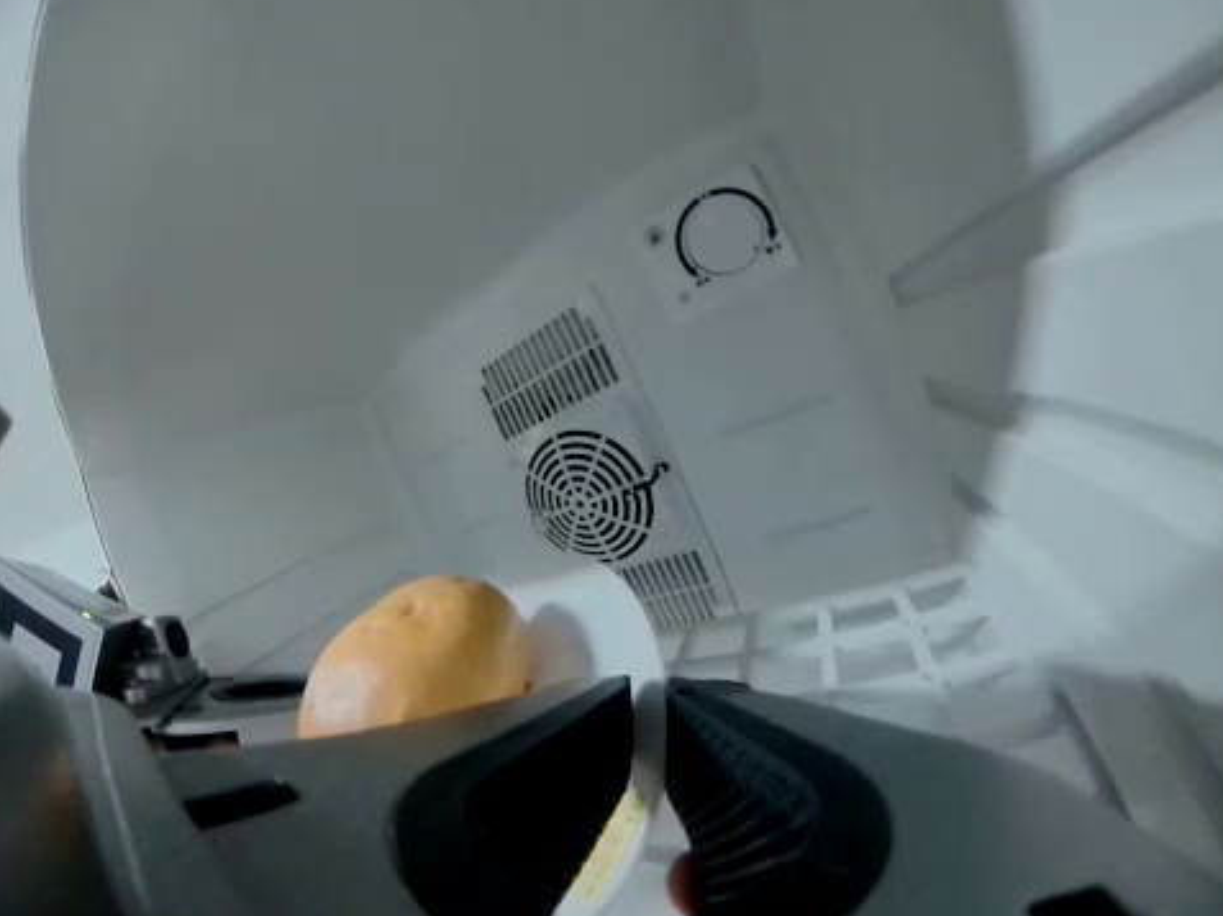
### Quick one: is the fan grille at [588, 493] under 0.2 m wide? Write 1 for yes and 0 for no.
1

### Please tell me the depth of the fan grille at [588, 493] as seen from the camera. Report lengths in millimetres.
around 209 mm

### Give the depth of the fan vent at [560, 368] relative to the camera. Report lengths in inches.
around 8.1 in

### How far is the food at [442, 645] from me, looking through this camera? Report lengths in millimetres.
around 112 mm

